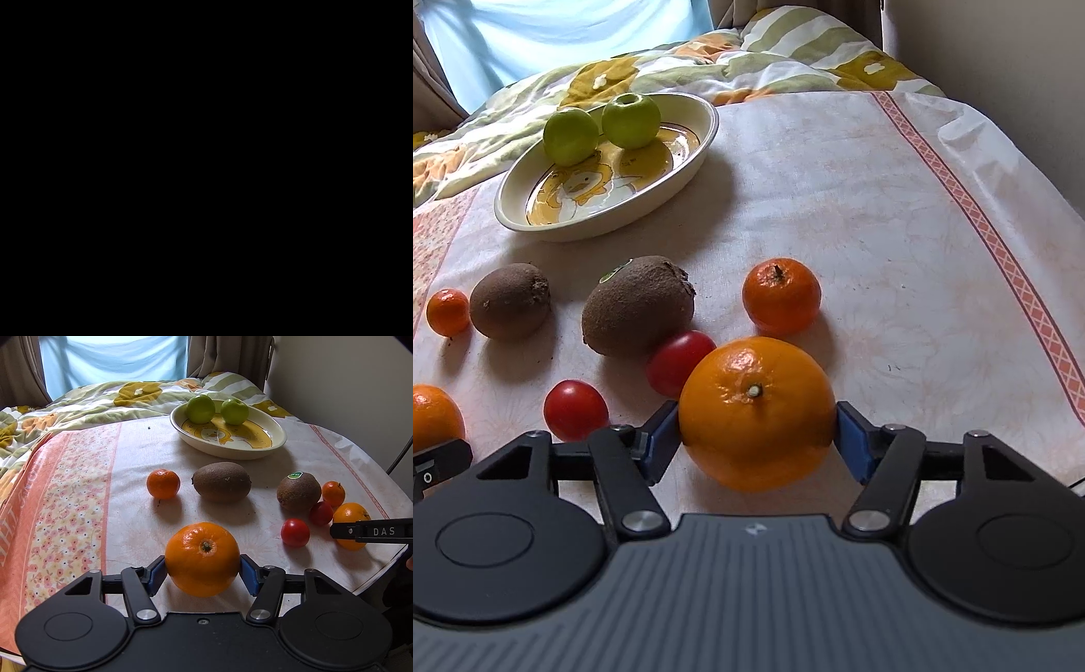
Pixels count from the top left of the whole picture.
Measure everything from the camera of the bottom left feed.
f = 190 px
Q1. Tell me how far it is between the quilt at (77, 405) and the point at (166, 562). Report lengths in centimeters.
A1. 112.5 centimeters

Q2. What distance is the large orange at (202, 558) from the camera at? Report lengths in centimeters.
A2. 12.2 centimeters

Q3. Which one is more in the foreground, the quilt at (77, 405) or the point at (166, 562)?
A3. the point at (166, 562)

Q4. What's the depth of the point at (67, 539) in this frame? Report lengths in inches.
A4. 6.9 inches

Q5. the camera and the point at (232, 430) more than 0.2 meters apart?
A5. yes

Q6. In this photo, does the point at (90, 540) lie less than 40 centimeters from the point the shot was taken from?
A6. yes

